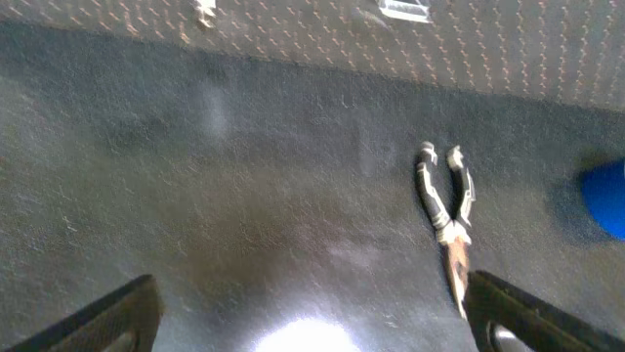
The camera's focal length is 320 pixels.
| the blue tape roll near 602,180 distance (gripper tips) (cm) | 43.0 |
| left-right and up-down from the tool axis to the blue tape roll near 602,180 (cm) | right 32.2, down 9.0 |
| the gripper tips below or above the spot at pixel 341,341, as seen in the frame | above |
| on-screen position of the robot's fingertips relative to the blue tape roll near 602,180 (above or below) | below |
